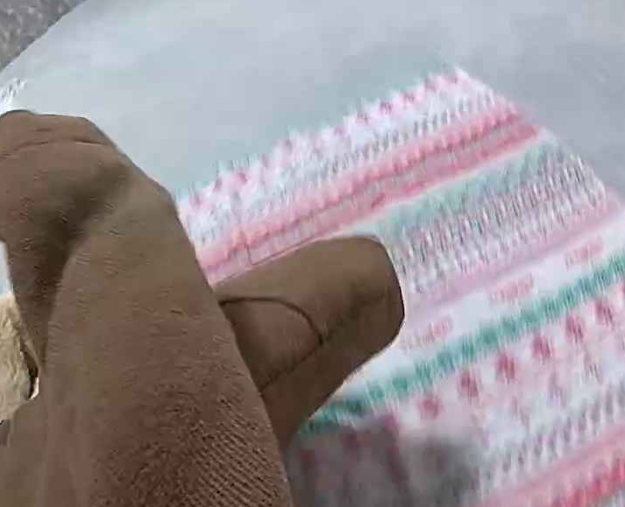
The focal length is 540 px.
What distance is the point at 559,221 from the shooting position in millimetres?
387

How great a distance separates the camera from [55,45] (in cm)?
121.7

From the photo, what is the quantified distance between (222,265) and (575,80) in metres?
0.41

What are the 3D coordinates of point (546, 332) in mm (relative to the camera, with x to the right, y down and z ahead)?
(155, 45, 330)

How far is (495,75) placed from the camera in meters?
0.54

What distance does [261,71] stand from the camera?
690mm

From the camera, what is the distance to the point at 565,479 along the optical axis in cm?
26.5

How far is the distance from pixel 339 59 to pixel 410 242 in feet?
1.10

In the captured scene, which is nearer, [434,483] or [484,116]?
[434,483]

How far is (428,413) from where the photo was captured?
1.042 feet

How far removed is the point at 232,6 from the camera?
3.004ft

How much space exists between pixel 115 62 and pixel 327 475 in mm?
869

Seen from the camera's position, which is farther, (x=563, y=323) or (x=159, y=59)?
(x=159, y=59)

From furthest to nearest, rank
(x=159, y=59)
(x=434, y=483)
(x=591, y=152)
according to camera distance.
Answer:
(x=159, y=59), (x=591, y=152), (x=434, y=483)

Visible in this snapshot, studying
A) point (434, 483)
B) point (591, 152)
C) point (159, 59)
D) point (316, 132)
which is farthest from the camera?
point (159, 59)

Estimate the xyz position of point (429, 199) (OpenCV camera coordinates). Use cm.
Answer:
(9.6, -4.5, 43.9)

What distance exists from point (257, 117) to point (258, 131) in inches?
1.19

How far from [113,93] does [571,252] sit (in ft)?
2.35

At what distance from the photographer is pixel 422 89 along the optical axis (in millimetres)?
552

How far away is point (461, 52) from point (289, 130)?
226mm

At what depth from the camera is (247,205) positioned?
50.0 centimetres

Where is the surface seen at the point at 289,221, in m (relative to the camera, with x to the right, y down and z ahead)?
(-0.019, -0.028, 0.467)

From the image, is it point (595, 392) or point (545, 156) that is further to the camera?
point (545, 156)
